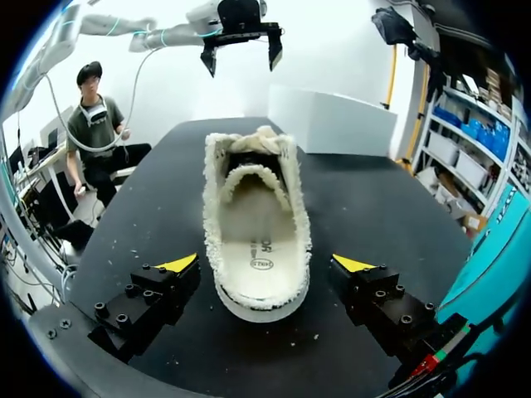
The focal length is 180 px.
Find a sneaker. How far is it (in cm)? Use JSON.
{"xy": [255, 223], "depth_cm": 16.1}
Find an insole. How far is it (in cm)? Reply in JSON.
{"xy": [259, 248], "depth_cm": 14.1}
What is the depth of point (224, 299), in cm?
11.3
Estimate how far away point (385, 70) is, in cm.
120.6
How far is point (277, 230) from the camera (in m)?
0.155
